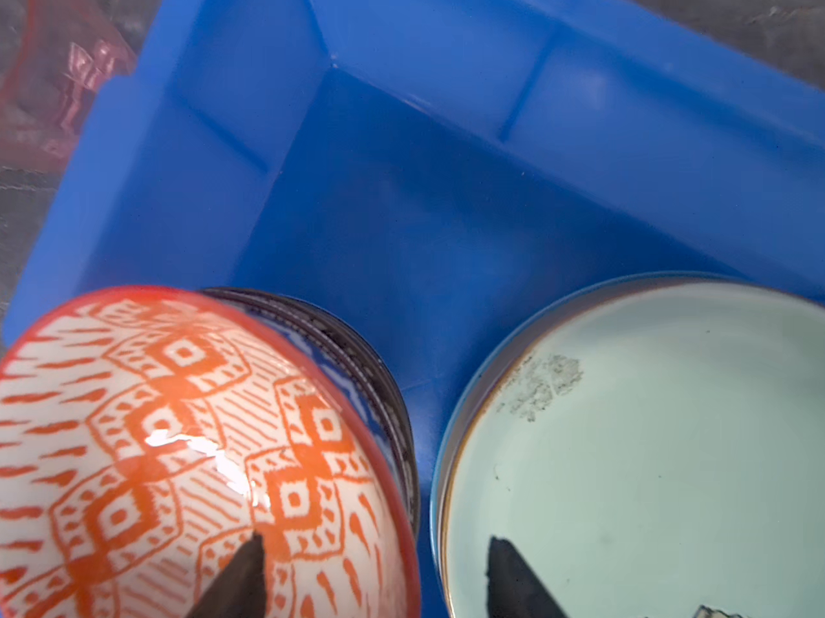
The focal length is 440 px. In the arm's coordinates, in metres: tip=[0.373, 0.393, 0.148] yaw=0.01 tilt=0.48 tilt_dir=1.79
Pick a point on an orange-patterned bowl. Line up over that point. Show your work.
Orange-patterned bowl: pixel (163, 468)
Going straight down, the gripper lands at: (371, 565)
Gap right in the image ≈ -0.071 m
Gap up in the image ≈ 0.005 m
Image right, in the arm's axes = (cos(yaw), sin(yaw)) = (cos(0.01), sin(0.01)) = (1.000, 0.010)
Image up, in the arm's axes = (-sin(yaw), cos(yaw)) = (-0.010, 1.000)
Move = gap right × image right + gap up × image up = -0.071 × (1.000, 0.010) + 0.005 × (-0.010, 1.000) = (-0.071, 0.004) m
Goal = tip + move = (0.373, 0.393) + (-0.071, 0.004) = (0.302, 0.397) m
Length of the move = √((-0.071)² + 0.004²) = 0.071 m
Lined up already (within 0.02 m)? 0.071 ≥ 0.02, so no
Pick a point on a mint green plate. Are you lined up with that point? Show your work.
Mint green plate: pixel (703, 455)
Going straight down, the gripper lands at: (371, 565)
Gap right in the image ≈ 0.127 m
Gap up in the image ≈ -0.003 m
Image right, in the arm's axes = (cos(yaw), sin(yaw)) = (cos(0.01), sin(0.01)) = (1.000, 0.010)
Image up, in the arm's axes = (-sin(yaw), cos(yaw)) = (-0.010, 1.000)
Move = gap right × image right + gap up × image up = 0.127 × (1.000, 0.010) + (-0.003) × (-0.010, 1.000) = (0.127, -0.002) m
Goal = tip + move = (0.373, 0.393) + (0.127, -0.002) = (0.500, 0.391) m
Length of the move = √(0.127² + (-0.002)²) = 0.127 m
Lined up (within 0.02 m)? 0.127 ≥ 0.02, so no
